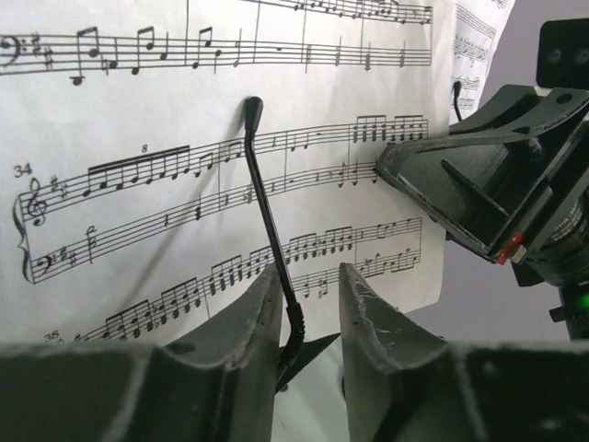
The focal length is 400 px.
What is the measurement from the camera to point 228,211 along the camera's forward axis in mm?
181

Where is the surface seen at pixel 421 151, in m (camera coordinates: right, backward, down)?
(0.063, -0.190, -0.034)

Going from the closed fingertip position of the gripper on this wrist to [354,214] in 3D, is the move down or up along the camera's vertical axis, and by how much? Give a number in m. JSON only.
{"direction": "up", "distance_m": 0.022}

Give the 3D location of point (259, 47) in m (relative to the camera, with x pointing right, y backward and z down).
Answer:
(-0.014, -0.164, -0.071)

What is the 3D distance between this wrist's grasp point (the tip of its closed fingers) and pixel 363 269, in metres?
0.063

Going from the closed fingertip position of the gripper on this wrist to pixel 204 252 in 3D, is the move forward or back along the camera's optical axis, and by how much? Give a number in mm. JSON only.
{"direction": "forward", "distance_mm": 32}

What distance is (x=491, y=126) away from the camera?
219 millimetres

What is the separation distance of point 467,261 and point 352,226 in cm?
66.2

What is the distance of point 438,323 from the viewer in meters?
0.840

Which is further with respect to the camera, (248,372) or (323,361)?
(323,361)

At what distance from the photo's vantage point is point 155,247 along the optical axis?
16.8 cm

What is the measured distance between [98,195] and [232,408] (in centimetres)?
11.8

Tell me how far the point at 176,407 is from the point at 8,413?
0.054 feet

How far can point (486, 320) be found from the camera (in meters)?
0.772

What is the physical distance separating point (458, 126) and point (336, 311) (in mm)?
127

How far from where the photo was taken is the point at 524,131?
7.81 inches

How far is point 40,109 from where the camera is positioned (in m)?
0.135

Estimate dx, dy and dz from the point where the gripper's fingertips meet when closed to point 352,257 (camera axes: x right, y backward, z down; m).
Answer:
(0.023, -0.053, 0.000)

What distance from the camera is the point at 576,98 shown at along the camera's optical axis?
0.200m

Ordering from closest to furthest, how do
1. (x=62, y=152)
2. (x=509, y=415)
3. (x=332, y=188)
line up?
(x=509, y=415), (x=62, y=152), (x=332, y=188)

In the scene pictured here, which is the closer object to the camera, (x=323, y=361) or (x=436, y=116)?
(x=436, y=116)

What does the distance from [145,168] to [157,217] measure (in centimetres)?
2.1

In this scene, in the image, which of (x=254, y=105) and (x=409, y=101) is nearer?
(x=254, y=105)

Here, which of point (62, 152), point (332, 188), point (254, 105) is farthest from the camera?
point (332, 188)

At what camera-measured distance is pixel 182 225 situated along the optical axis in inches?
6.77

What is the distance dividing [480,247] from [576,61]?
0.434ft

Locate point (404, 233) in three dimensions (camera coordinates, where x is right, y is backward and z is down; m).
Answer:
(0.059, -0.208, 0.007)
